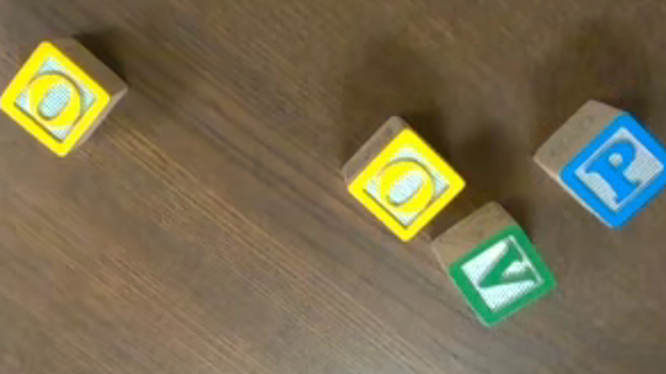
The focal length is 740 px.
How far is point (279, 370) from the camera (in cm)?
32.2
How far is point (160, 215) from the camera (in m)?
0.305
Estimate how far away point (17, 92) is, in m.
0.264
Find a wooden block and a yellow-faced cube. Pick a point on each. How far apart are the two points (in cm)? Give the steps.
Wooden block: pixel (404, 181), depth ≈ 26.2 cm
Yellow-faced cube: pixel (65, 90), depth ≈ 26.1 cm
Gap in the image plane ≈ 12.4 cm
Depth gap = 26.2 − 26.1 = 0.1 cm
Distance = √(gap in the image plane² + depth gap²) = √(12.4² + 0.1²) = 12.4 cm
